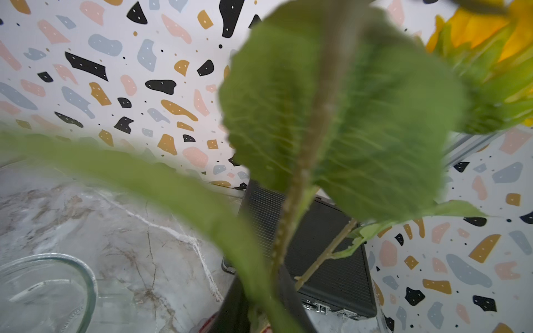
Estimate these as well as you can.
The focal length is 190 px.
measured fingertip distance to the black case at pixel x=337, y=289 (meters): 0.33
